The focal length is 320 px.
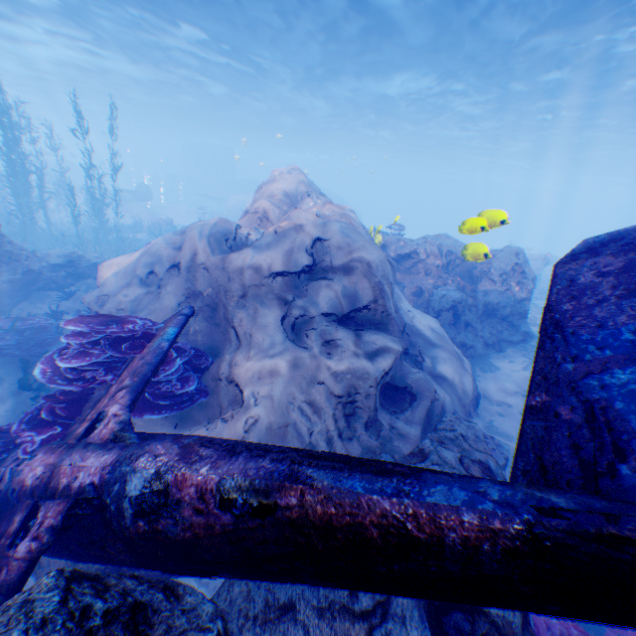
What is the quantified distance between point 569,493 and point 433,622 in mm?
2219

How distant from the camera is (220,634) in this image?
1.77 m

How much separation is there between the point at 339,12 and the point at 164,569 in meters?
20.4

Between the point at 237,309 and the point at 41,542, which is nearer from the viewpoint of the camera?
the point at 41,542

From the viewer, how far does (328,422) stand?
15.6 ft

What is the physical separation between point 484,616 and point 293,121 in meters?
41.8

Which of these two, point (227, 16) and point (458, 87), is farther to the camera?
point (458, 87)

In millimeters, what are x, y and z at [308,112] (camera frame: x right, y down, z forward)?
(-944, -20529, 31812)

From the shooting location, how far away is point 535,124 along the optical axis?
90.2 feet

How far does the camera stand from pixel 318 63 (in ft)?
66.5

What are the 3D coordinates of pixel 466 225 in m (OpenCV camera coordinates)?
(2.44, -1.53, 5.23)

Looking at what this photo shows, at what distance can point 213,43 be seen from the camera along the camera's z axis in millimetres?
19219

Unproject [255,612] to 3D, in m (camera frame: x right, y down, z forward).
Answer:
(-0.49, 2.35, 2.53)

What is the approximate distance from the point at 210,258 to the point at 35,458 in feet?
14.0

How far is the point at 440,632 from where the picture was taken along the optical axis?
2568 mm

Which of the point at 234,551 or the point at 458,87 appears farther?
the point at 458,87

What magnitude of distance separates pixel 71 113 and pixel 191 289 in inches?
2341

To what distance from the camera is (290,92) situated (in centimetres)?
2653

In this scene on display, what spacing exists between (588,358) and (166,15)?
2383cm

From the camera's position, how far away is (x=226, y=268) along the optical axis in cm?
638

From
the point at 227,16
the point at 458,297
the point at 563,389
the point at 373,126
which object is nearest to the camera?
the point at 563,389

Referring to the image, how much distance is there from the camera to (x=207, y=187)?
47469 millimetres

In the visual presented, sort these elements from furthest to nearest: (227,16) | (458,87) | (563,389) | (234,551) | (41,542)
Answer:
(458,87) → (227,16) → (41,542) → (563,389) → (234,551)
